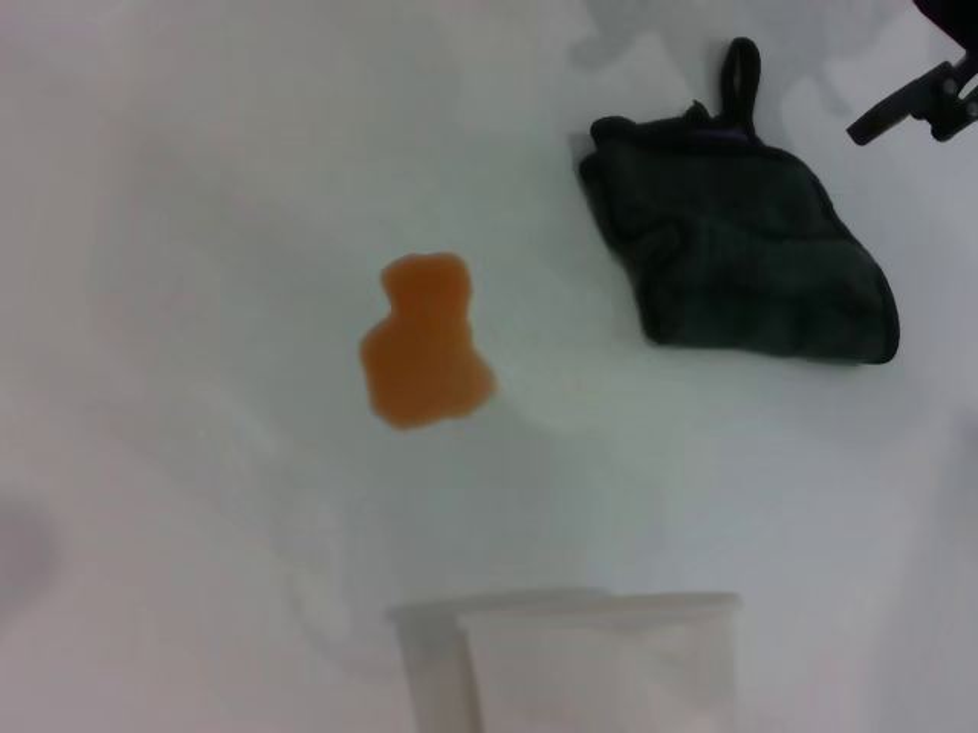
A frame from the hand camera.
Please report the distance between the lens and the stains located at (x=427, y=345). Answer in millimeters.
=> Maybe 291 millimeters.
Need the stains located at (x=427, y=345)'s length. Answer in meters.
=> around 0.055 meters
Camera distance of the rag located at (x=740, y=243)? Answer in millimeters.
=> The camera is 323 millimeters from the rag located at (x=740, y=243).
